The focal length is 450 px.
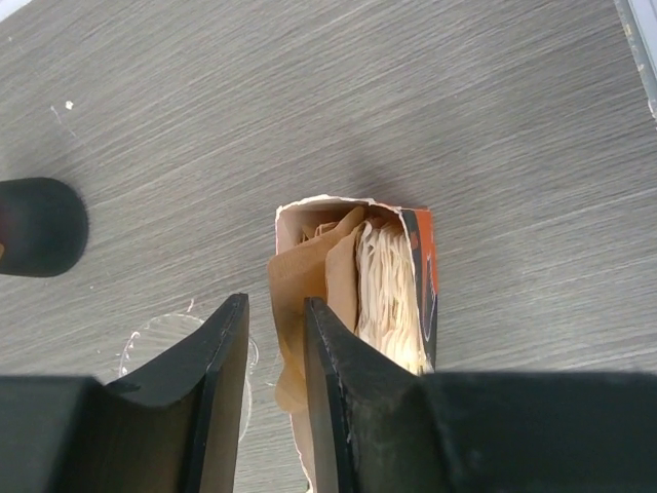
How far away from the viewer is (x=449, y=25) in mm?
293

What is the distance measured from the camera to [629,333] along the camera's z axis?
27.7 centimetres

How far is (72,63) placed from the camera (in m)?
0.368

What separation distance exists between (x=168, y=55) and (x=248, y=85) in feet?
0.252

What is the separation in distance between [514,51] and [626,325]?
0.579 ft

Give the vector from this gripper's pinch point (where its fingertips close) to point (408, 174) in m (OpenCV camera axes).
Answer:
(0.071, -0.068, 0.156)

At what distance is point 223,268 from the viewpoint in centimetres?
34.0

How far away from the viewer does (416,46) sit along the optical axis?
29.9 centimetres

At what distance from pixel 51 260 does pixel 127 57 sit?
182 millimetres

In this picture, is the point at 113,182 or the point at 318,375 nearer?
the point at 318,375

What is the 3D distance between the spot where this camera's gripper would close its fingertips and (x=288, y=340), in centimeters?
2.0

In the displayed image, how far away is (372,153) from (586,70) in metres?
0.132

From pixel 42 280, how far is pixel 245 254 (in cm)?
21.1

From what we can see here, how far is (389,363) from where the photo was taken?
0.292ft

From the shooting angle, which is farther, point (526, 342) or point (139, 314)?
point (139, 314)

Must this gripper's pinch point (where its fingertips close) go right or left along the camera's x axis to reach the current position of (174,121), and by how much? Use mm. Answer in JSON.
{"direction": "left", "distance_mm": 105}

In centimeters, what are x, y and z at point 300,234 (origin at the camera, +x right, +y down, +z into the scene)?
(-1.3, -0.5, 19.2)

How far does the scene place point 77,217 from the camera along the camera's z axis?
361 millimetres

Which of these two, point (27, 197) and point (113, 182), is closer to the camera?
point (27, 197)

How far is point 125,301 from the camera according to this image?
365 millimetres

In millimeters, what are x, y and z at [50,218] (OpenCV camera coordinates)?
(-226, -23, 339)

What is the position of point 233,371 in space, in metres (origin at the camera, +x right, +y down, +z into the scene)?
(-0.023, 0.031, 0.107)

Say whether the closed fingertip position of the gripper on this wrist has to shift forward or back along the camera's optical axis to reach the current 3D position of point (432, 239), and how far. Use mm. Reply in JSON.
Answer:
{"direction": "forward", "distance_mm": 145}

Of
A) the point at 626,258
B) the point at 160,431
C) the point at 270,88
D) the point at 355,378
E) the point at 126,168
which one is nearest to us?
the point at 160,431

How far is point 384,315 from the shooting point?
0.182 m

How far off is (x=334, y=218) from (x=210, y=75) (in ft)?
0.671

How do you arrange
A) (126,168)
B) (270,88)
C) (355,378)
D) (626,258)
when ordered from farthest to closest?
(126,168) → (270,88) → (626,258) → (355,378)
